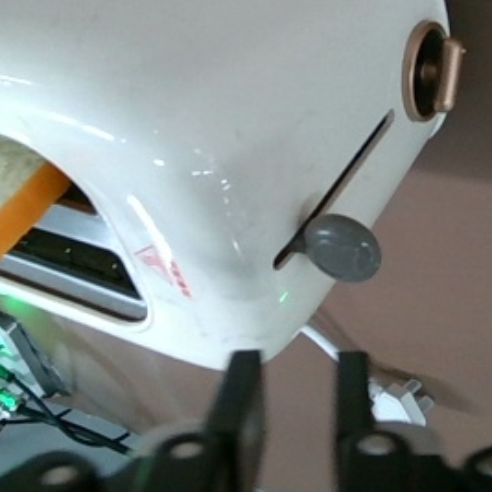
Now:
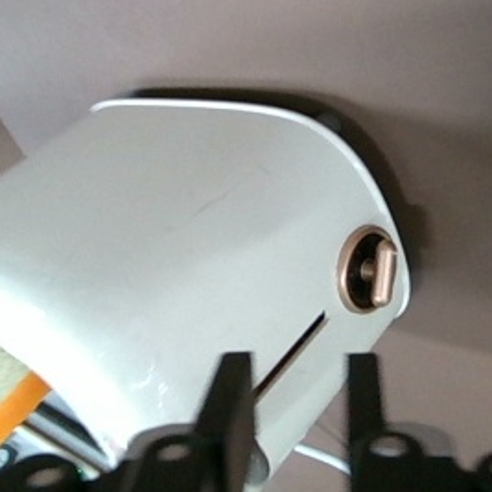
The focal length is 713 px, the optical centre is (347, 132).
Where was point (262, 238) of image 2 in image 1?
[336, 11]
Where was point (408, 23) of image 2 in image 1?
out of view
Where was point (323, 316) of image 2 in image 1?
[388, 117]
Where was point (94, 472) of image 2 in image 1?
[92, 306]
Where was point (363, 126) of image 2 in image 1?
out of view
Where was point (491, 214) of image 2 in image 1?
out of view
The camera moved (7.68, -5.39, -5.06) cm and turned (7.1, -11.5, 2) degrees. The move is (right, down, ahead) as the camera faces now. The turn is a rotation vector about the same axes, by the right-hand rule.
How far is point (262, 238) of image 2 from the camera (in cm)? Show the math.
In image 1: (336, 11)
Lens distortion: small
Without the rotation = (336, 11) rotated by (-7.1, 11.5, -2) degrees = (477, 97)
Parallax in x = 477 - 262 = 215 px
Pixels from centre = 477 - 347 = 130 px
Depth = (focal length * move right - pixels from centre * move ahead) / parallax = (713 * 7.68 - 130 * (-5.06)) / 215 = (5475.84 - (-657.8)) / 215 = 6133.64 / 215 = 28.5 cm
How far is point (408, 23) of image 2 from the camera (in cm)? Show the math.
In image 1: out of view, so can't triangulate
Depth by eye ~ 28.7 cm
